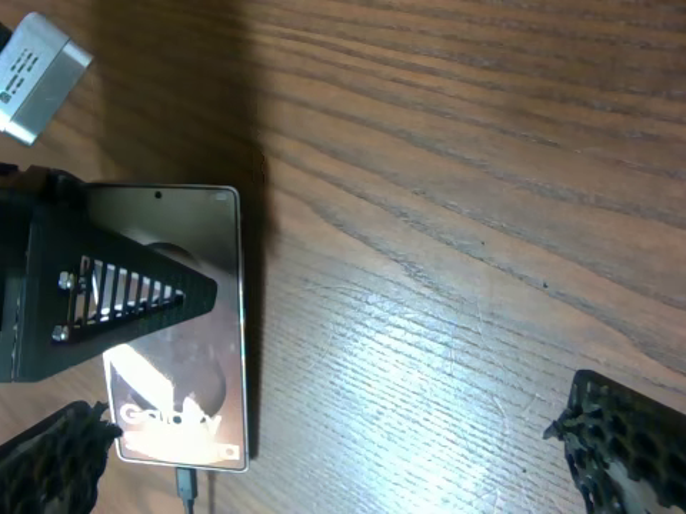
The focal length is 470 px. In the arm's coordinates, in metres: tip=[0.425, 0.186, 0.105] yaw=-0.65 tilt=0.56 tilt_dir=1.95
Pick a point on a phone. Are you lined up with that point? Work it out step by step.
Phone: pixel (175, 377)
Going straight down, the gripper lands at: (447, 304)
Gap right in the image ~ -0.134 m
Gap up in the image ~ -0.052 m
Image right, in the arm's axes = (cos(yaw), sin(yaw)) = (cos(-0.65), sin(-0.65)) = (0.796, -0.605)
Image up, in the arm's axes = (-sin(yaw), cos(yaw)) = (0.605, 0.796)
Move = gap right * image right + gap up * image up = -0.134 * (0.796, -0.605) + (-0.052) * (0.605, 0.796) = (-0.138, 0.040) m
Target = tip + move = (0.425, 0.186) + (-0.138, 0.040) = (0.287, 0.226) m
Length of the move = sqrt((-0.138)**2 + 0.040**2) = 0.144 m
Lined up (within 0.02 m)? 0.144 >= 0.02, so no
